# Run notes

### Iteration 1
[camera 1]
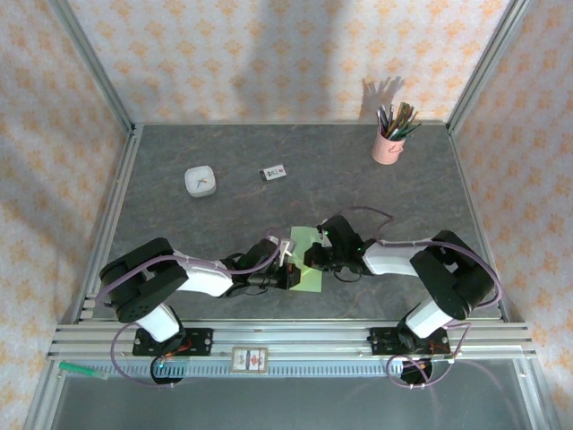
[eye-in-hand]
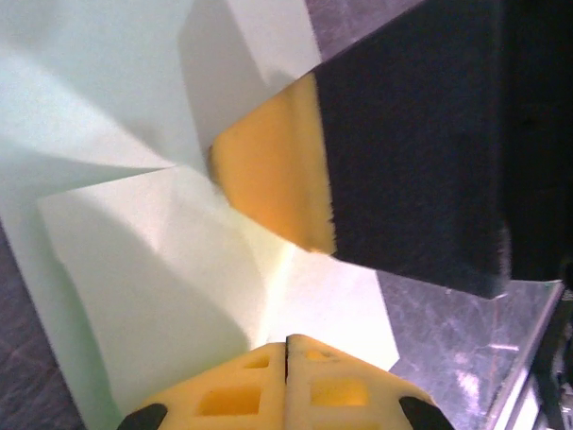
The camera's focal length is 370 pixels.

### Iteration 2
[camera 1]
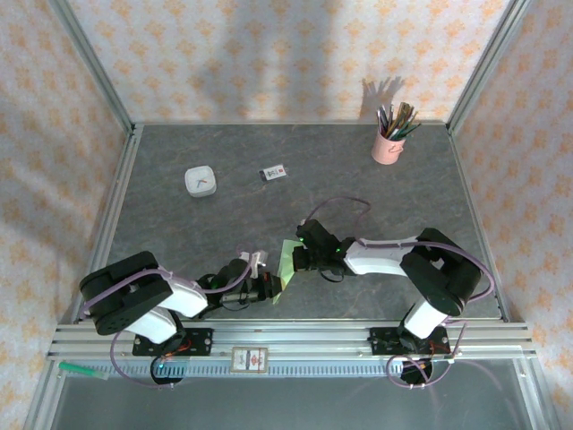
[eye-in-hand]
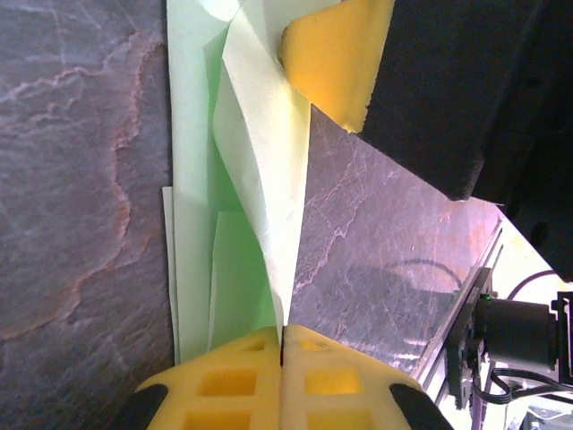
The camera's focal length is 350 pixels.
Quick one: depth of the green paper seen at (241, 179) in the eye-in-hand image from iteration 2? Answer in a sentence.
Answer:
The camera is 92 mm from the green paper seen at (241, 179) in the eye-in-hand image from iteration 2.
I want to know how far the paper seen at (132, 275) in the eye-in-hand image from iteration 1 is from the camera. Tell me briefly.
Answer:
Depth: 82 mm.
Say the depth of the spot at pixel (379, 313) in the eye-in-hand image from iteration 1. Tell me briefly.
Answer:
About 138 mm.
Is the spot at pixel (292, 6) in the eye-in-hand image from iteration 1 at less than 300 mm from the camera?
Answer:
Yes
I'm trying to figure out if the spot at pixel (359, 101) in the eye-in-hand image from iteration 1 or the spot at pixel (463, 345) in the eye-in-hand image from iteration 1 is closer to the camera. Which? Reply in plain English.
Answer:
The spot at pixel (359, 101) in the eye-in-hand image from iteration 1, I think.
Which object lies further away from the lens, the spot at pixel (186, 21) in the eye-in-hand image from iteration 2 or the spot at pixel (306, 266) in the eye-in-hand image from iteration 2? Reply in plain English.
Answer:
The spot at pixel (306, 266) in the eye-in-hand image from iteration 2, I'd say.
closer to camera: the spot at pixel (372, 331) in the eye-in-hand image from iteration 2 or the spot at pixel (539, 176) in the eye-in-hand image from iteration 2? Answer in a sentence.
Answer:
I'd say the spot at pixel (539, 176) in the eye-in-hand image from iteration 2.
